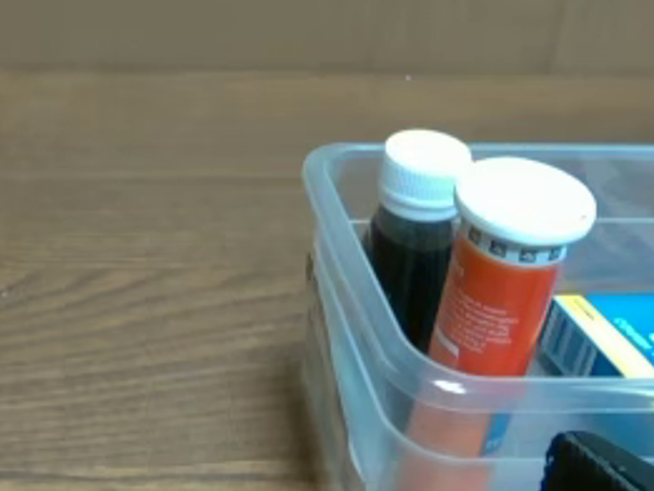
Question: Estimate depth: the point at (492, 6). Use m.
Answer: I'd say 0.651 m.

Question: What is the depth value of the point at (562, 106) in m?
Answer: Approximately 0.638 m.

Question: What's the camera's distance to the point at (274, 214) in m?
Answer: About 0.458 m from the camera.

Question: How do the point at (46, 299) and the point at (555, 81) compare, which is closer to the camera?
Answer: The point at (46, 299) is closer to the camera.

